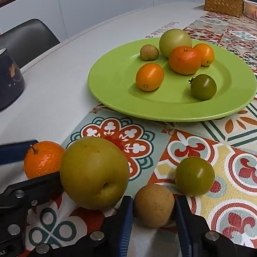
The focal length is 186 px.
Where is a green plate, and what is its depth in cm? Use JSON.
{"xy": [115, 85], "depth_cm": 21.3}
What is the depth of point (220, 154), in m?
0.159
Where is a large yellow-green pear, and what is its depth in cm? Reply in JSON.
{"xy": [94, 173], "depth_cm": 10.3}
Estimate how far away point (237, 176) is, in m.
0.145
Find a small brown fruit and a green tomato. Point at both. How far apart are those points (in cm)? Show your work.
Small brown fruit: pixel (154, 205), depth ≈ 11.1 cm
Green tomato: pixel (195, 176), depth ≈ 12.3 cm
Difference in the image plane ≈ 3.2 cm
Depth difference = 12.3 - 11.1 = 1.2 cm
Straight-line distance = √(difference in the image plane² + depth difference²) = √(3.2² + 1.2²) = 3.4 cm
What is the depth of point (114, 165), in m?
0.112
